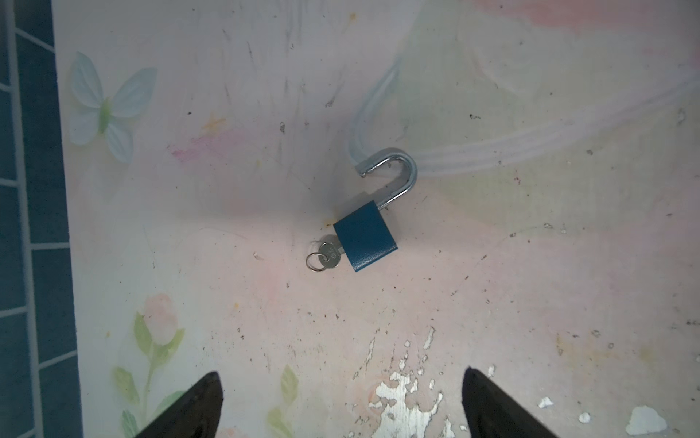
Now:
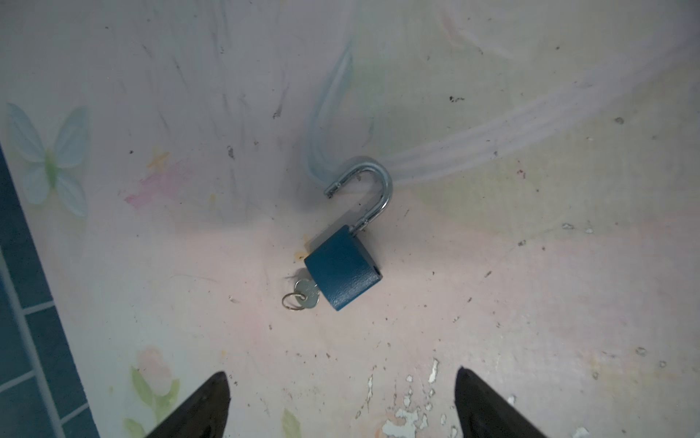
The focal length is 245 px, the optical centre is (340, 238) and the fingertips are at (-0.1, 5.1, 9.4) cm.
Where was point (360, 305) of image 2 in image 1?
[374, 272]
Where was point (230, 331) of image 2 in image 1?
[248, 286]
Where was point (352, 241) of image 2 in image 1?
[378, 214]
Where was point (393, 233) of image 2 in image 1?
[411, 213]
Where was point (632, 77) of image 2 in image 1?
[600, 123]
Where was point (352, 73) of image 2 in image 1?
[396, 84]
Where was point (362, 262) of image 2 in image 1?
[385, 231]
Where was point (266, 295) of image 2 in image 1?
[290, 255]
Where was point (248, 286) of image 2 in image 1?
[274, 245]
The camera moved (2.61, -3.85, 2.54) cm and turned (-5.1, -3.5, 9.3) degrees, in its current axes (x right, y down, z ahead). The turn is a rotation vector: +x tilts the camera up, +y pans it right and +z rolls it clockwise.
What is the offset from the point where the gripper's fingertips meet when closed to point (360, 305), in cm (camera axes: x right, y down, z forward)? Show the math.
Same point in image 1: (374, 272)
Lens distortion: small
Without the rotation = (374, 272) rotated by (5.1, 3.5, -9.3) degrees = (392, 243)
Disparity in y = 243 - 305 = -62 px
Pixels from centre = 243 - 238 = 5 px
Depth = (focal length × move down - pixels from centre × move ahead) / disparity = (245 × (-3.85) - 5 × 2.54) / (-62) = (-943.25 - 12.7) / (-62) = -955.95 / (-62) = 15.4 cm
Right of the camera ≈ 1.2 cm
Down from the camera ≈ 3.9 cm
From the fingertips = (right, down, depth) - fingertips = (1.2, 3.9, 15.4) - (-0.1, 5.1, 9.4) = (1.3, -1.2, 6.0) cm
Between the fingers? no
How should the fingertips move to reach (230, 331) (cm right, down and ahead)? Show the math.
Same point in image 1: (248, 286)
Lens distortion: small
Without the rotation = (248, 286) rotated by (5.1, 3.5, -9.3) degrees = (273, 276)
Disparity in y = 276 - 331 = -55 px
Pixels from centre = 276 - 238 = 38 px
Depth = (focal length × move down - pixels from centre × move ahead) / disparity = (245 × (-3.85) - 38 × 2.54) / (-55) = (-943.25 - 96.52) / (-55) = -1039.77 / (-55) = 18.9 cm
Right of the camera ≈ -8.4 cm
Down from the camera ≈ 6.6 cm
From the fingertips = (right, down, depth) - fingertips = (-8.4, 6.6, 18.9) - (-0.1, 5.1, 9.4) = (-8.3, 1.5, 9.5) cm
Between the fingers? no
